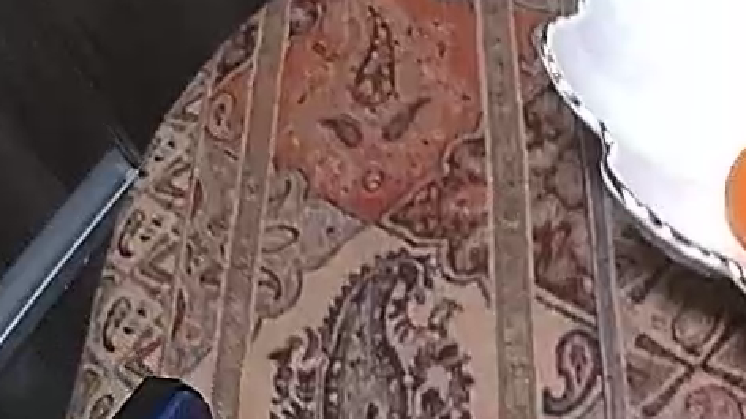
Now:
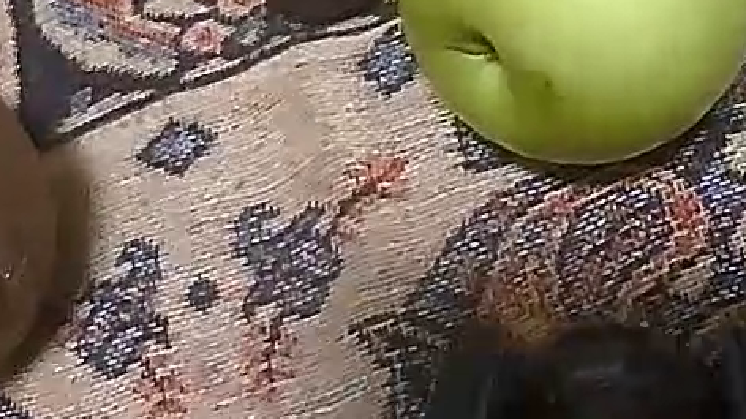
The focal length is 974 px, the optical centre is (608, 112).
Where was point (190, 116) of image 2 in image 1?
out of view
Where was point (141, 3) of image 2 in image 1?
out of view
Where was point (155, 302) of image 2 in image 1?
out of view
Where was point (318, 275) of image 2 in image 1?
out of view
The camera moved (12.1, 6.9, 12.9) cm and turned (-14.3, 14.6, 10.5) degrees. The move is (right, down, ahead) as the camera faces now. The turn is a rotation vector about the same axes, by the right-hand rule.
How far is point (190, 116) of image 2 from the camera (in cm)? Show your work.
In image 1: out of view, so can't triangulate
Estimated depth ≈ 14.7 cm
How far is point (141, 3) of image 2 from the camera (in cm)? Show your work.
In image 1: out of view, so can't triangulate
Estimated depth ≈ 15.8 cm
